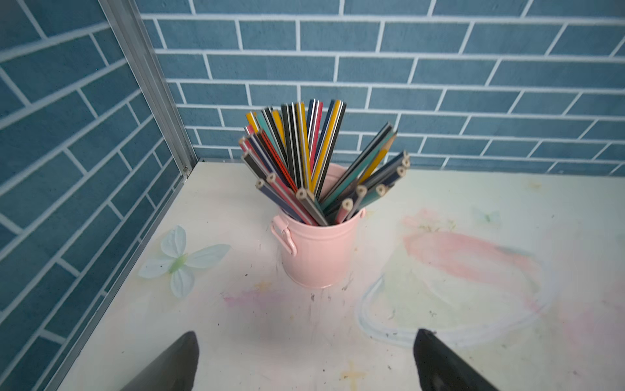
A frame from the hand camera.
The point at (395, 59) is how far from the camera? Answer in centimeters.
34.1
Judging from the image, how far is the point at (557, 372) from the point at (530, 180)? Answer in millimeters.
316
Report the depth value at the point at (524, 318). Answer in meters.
0.247
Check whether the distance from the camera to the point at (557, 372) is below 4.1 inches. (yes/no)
No
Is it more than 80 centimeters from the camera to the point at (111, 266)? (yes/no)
No
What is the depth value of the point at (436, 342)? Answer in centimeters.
8.1
